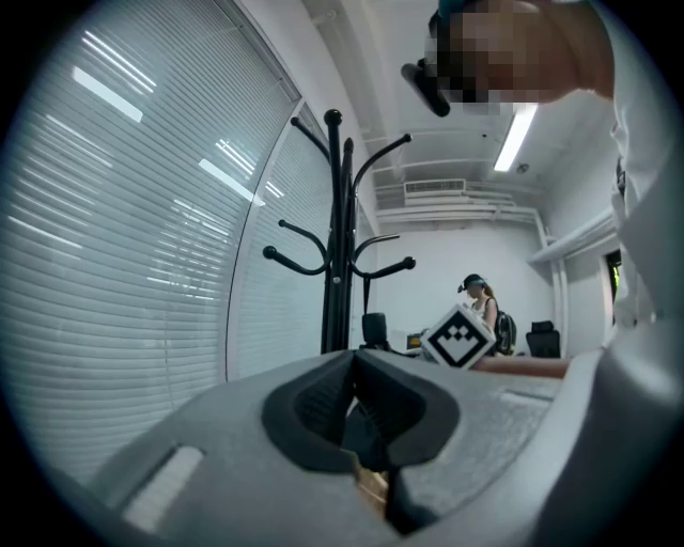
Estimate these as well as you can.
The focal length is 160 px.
As seen in the photo, which lies farther from the camera: the coat rack at (335, 225) or the spot at (267, 153)? spot at (267, 153)
Please tell me whether the spot at (284, 185) or the spot at (462, 260) is farther from the camera. spot at (462, 260)
Could you figure out which of the spot at (249, 360) and the spot at (436, 229) is farther away? spot at (436, 229)
How far from the camera would you say the spot at (373, 193) is? I need it in m. Leave out the unit. 2.42
How far does the spot at (378, 246) lie from the point of view of this shot? I need it in m. Leave out the unit. 2.72
